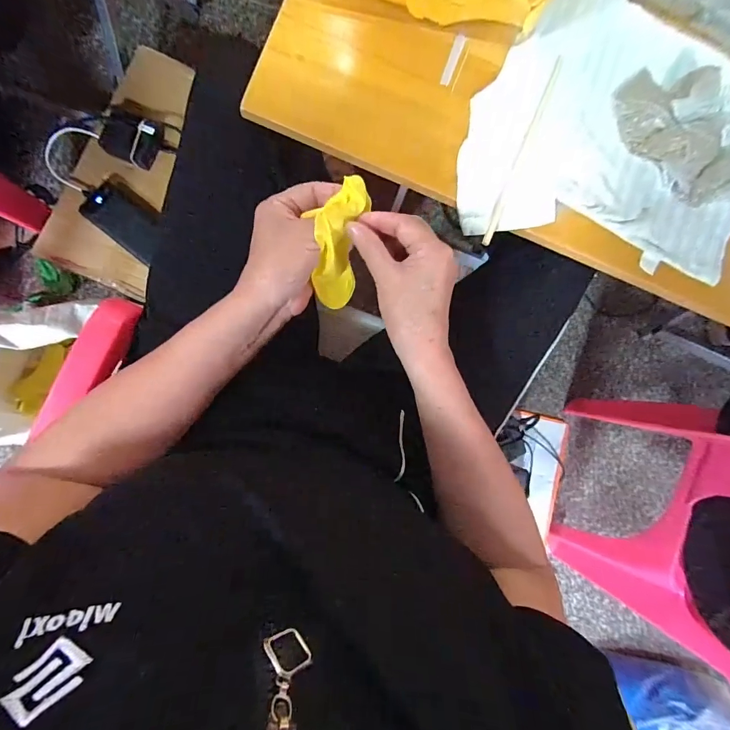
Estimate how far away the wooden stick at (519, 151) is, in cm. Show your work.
Endpoints: (560, 55), (483, 245)
Actual size ≈ 21.9 cm
Size in the image = √((560 − 483)² + (245 − 55)²) = 205 px
Focal length ≈ 380 px
Depth = focal length × actual size ÷ size in the image = 380 × 21.9 ÷ 205 = 40.6 cm
